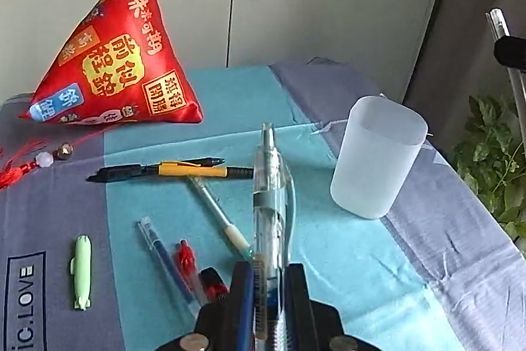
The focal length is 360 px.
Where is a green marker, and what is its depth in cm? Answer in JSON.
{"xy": [82, 272], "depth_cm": 25.2}
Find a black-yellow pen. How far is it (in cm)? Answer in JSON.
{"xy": [177, 170], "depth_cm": 33.8}
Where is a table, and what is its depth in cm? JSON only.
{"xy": [329, 269], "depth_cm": 29.9}
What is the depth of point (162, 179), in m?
0.351
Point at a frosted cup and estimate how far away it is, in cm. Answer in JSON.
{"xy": [375, 164], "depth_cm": 30.4}
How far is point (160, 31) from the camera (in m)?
0.361
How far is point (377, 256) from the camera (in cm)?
31.5
